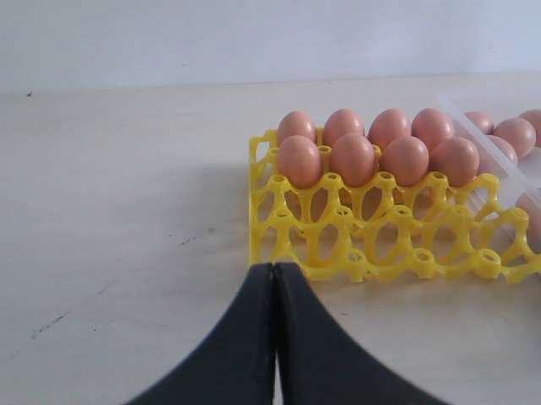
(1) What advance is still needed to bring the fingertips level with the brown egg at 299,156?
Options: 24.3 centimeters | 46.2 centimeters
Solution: 24.3 centimeters
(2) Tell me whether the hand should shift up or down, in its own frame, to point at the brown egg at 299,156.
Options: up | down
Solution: down
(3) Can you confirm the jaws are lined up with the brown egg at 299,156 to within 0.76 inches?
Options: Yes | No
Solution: No
